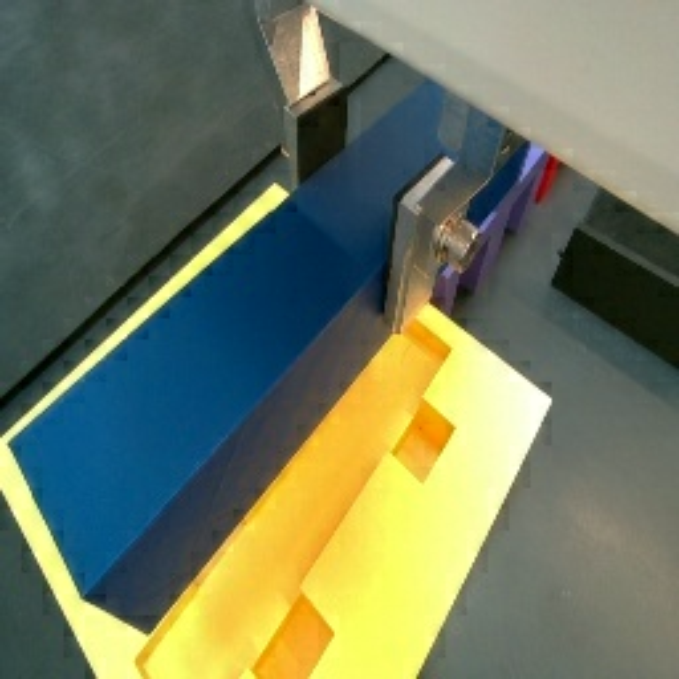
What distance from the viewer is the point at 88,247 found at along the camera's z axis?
336 mm

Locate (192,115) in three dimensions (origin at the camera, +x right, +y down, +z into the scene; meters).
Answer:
(-0.128, -0.157, 0.379)

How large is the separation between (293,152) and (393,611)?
0.155 m

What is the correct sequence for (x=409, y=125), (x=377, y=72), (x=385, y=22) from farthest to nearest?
1. (x=377, y=72)
2. (x=409, y=125)
3. (x=385, y=22)

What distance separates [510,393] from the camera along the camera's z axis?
0.239 meters

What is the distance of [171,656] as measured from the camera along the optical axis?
0.635ft

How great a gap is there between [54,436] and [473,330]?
0.292 meters

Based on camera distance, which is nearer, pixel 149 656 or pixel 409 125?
pixel 409 125

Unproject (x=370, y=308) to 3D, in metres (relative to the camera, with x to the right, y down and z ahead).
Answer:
(0.012, -0.008, 0.126)

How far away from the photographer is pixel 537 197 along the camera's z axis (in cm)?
39.0

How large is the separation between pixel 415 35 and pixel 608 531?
27.7 cm

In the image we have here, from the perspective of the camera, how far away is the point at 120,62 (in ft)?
1.134

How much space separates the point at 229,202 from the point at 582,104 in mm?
385

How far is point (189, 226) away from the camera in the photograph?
0.390 meters

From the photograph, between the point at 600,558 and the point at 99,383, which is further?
the point at 600,558

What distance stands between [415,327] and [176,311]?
18.5 cm

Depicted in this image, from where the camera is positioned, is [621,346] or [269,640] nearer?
[269,640]

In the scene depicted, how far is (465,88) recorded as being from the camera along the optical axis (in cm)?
6.4

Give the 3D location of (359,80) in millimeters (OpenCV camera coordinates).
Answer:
(33, -236, 496)

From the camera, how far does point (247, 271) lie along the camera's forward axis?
11.7 centimetres

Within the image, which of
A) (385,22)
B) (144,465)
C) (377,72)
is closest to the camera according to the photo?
(385,22)

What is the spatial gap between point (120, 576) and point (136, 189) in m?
0.325

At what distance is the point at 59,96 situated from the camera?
323 millimetres
